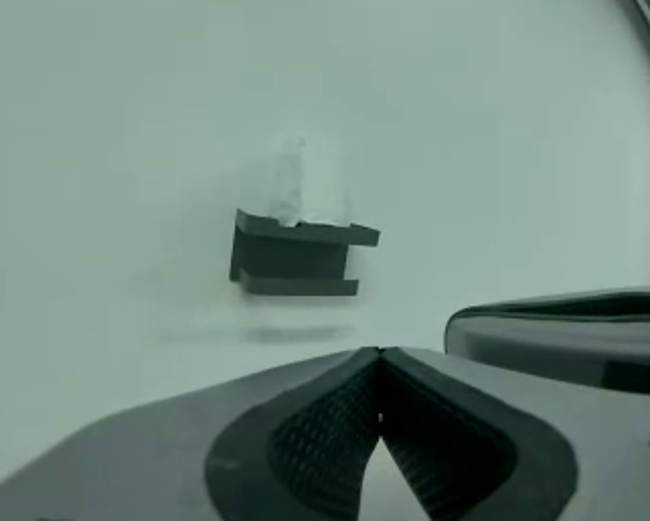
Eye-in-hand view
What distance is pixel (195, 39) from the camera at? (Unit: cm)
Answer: 32.8
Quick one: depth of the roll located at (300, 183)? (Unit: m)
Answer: 0.331
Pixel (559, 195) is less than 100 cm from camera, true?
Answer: Yes
